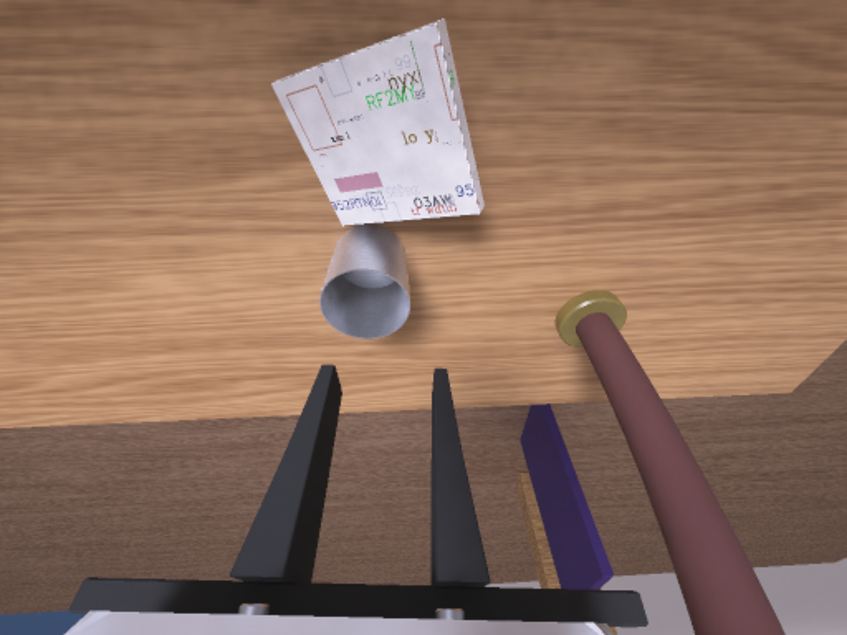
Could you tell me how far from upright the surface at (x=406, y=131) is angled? 64 degrees
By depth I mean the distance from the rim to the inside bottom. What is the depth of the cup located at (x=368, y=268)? 9 centimetres
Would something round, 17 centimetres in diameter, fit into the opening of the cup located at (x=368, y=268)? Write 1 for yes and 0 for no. 0
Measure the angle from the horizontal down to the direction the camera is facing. 49 degrees
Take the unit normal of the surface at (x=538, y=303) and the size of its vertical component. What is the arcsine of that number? 90 degrees
